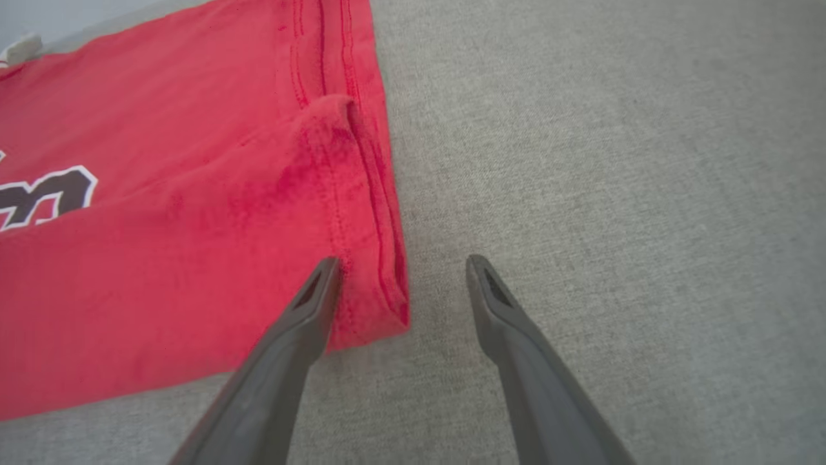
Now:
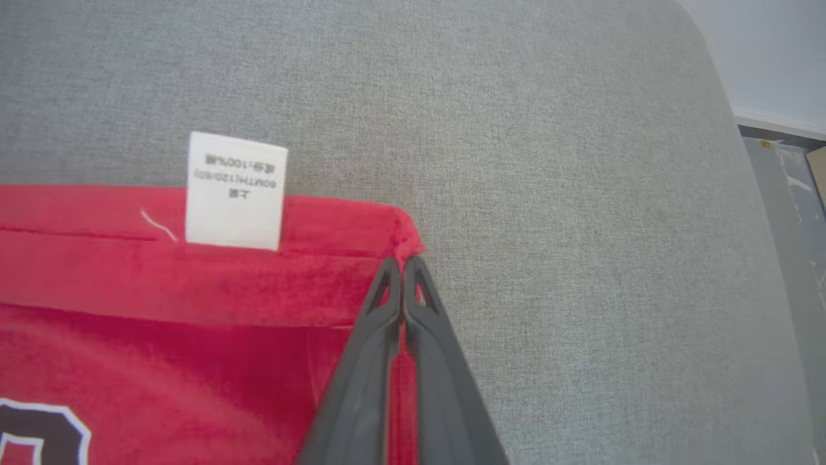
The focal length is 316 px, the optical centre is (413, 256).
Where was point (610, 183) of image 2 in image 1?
[634, 48]
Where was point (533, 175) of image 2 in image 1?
[530, 67]
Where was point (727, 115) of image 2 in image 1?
out of view
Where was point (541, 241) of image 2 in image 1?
[565, 130]
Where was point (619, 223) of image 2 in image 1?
[665, 85]
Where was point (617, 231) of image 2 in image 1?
[666, 94]
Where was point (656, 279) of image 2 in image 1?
[750, 135]
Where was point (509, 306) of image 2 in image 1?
[546, 215]
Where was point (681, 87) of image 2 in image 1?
out of view
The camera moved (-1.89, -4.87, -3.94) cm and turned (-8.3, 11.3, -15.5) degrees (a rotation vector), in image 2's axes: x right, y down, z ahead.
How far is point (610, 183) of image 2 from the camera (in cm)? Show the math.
In image 1: (634, 48)
Lens distortion: small
With the camera's turn undone = (634, 48) rotated by (8.3, -11.3, 15.5) degrees = (616, 68)
Parallax in y = 68 - 183 = -115 px
Pixels from centre = 68 - 256 = -188 px
Depth = (focal length * move down - pixels from centre * move ahead) / parallax = (316 * (-4.87) - (-188) * (-3.94)) / (-115) = (-1538.92 - 740.72) / (-115) = -2279.64 / (-115) = 19.8 cm
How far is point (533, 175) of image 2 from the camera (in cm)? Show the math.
In image 1: (530, 67)
Lens distortion: small
With the camera's turn undone = (530, 67) rotated by (8.3, -11.3, 15.5) degrees = (524, 48)
Parallax in y = 48 - 175 = -127 px
Pixels from centre = 48 - 256 = -208 px
Depth = (focal length * move down - pixels from centre * move ahead) / parallax = (316 * (-4.87) - (-208) * (-3.94)) / (-127) = (-1538.92 - 819.52) / (-127) = -2358.44 / (-127) = 18.6 cm
